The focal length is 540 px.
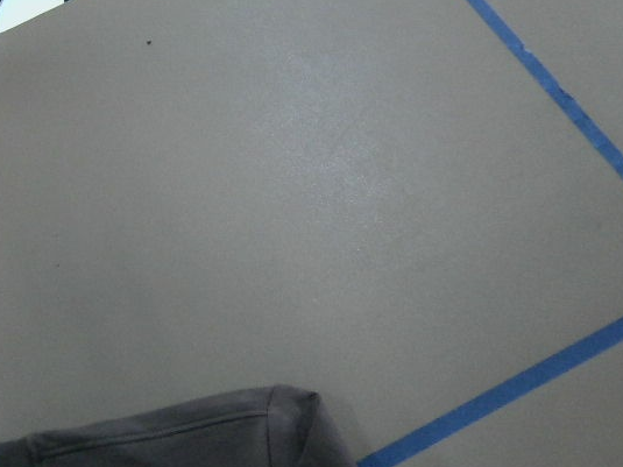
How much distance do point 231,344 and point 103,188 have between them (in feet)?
0.460

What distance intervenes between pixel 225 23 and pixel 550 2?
225 mm

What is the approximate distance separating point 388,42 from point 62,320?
27.7 centimetres

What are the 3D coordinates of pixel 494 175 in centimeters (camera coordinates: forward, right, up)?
(32.2, 10.8, 3.4)

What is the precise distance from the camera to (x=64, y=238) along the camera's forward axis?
1.117ft

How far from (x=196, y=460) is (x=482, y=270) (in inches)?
7.24

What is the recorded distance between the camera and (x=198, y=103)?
1.216ft

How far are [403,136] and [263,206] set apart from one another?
0.098 m

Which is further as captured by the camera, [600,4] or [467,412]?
[600,4]

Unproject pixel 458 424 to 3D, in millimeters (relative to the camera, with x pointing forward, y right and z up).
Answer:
(268, 73, -96)

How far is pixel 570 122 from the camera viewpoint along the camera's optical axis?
330 millimetres

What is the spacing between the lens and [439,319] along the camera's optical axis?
291 millimetres

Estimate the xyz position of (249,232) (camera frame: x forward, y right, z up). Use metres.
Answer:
(0.326, -0.037, 0.001)

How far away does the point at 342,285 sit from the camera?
306 millimetres

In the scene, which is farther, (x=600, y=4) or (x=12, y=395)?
(x=600, y=4)

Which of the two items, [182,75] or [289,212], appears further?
[182,75]

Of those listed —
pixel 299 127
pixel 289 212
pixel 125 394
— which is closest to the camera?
pixel 125 394

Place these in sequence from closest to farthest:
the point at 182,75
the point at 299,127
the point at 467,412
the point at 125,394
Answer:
the point at 467,412 → the point at 125,394 → the point at 299,127 → the point at 182,75

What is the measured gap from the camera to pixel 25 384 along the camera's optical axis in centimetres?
30.4

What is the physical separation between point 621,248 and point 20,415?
1.132ft

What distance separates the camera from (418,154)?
0.334m

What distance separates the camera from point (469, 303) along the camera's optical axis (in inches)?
11.53

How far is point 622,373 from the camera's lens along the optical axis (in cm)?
26.9
